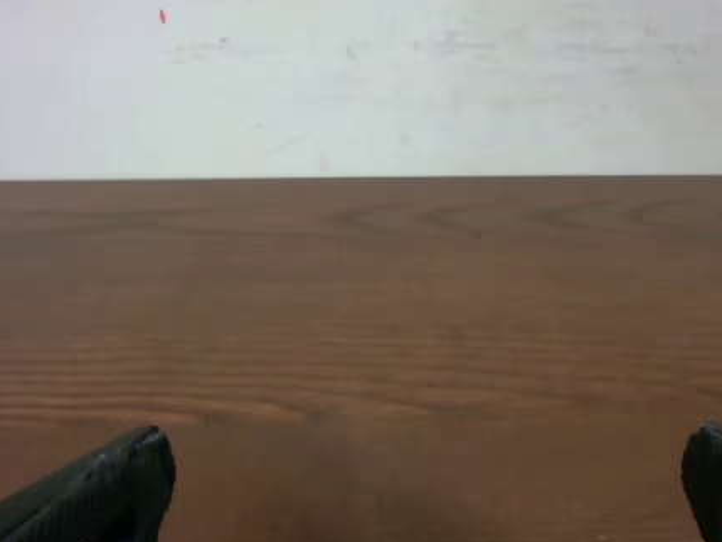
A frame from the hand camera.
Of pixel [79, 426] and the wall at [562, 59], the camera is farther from the wall at [562, 59].
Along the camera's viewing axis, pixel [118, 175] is 0.63 m out.
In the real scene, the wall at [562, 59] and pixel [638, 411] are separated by 0.38 m, point to point.
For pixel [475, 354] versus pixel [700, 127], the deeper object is pixel [700, 127].
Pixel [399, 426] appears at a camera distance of 0.32 m.
